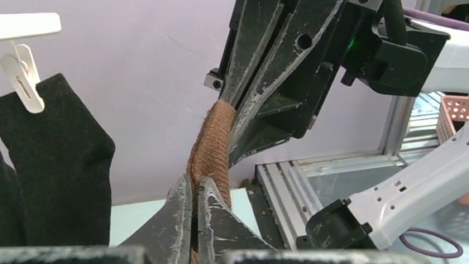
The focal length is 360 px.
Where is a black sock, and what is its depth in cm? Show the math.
Location: (58, 142)
Edge pixels: (19, 179), (114, 149)
Apparent span = sqrt((114 - 19)**2 + (179 - 149)**2) = 100 px
Physical span ~ 8.9 cm
Depth = focal length * physical span / apparent span = 360 * 8.9 / 100 = 32.0 cm
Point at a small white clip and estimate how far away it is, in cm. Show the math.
Location: (19, 66)
Edge pixels: (14, 54), (42, 110)
Apparent span = sqrt((42 - 14)**2 + (110 - 54)**2) = 63 px
Physical span ~ 4.7 cm
Depth = focal length * physical span / apparent span = 360 * 4.7 / 63 = 26.9 cm
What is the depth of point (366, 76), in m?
0.287
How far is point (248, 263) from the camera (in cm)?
3.3
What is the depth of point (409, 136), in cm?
81.8
